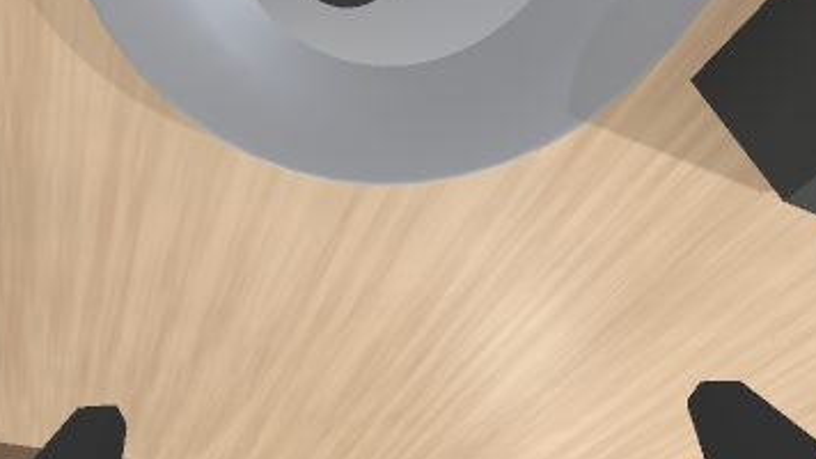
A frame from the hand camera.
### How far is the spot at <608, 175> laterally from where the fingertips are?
Right: 10.1 cm.

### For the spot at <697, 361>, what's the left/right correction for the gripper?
Right: 19.3 cm.

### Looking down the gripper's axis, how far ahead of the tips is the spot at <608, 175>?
13.1 cm.

